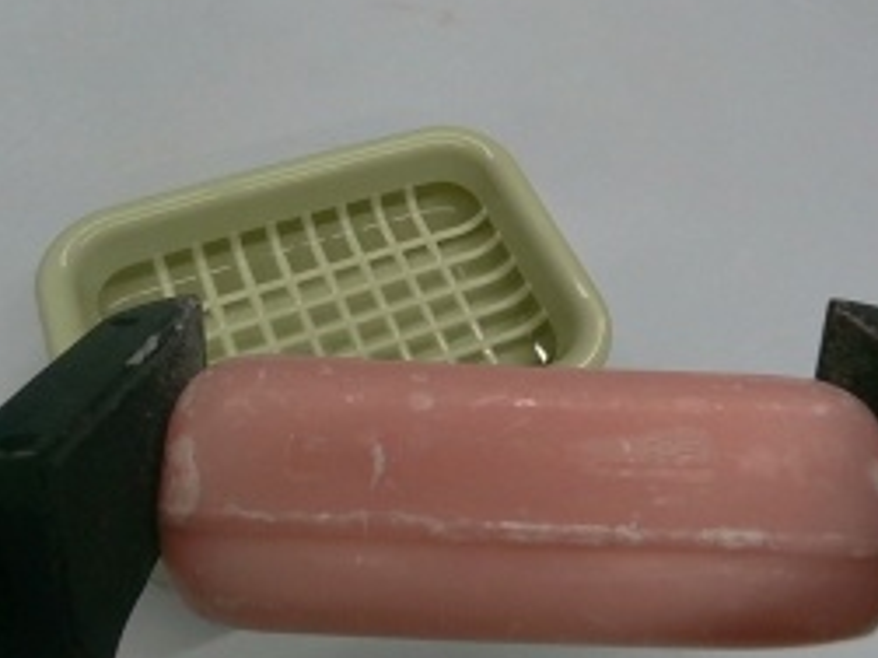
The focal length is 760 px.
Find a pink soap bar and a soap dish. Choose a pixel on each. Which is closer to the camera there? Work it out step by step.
Pink soap bar: at (404, 498), depth ~ 6.5 cm
Soap dish: at (379, 250), depth ~ 20.4 cm
Depths: 6.5 < 20.4
Answer: pink soap bar
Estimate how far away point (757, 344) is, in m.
0.218
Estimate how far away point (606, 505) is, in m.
0.065
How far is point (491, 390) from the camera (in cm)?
6.9
